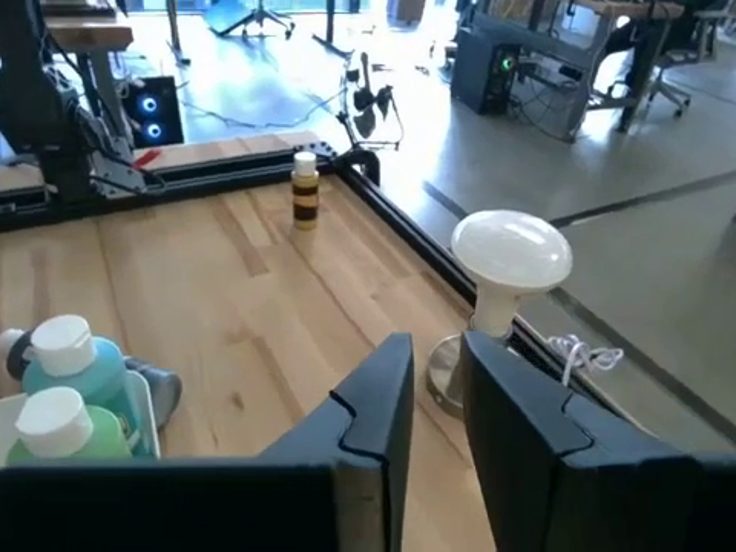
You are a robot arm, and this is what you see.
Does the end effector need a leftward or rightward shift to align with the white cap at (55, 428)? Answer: Left
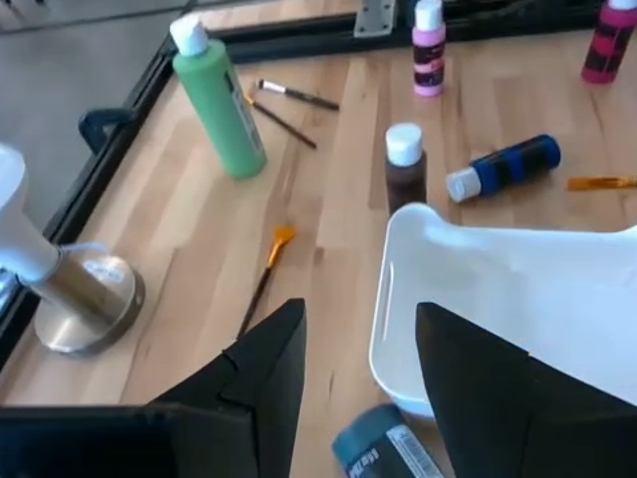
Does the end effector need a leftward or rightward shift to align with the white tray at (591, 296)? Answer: Right
